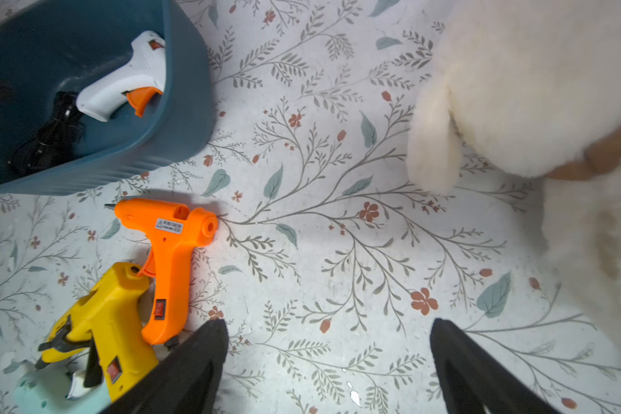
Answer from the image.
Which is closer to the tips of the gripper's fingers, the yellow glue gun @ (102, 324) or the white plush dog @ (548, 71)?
The white plush dog

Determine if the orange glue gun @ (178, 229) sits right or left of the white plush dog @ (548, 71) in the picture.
Left

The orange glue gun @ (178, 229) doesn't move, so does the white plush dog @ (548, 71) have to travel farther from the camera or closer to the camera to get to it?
Farther

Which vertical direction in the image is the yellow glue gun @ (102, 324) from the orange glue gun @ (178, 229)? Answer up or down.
Down

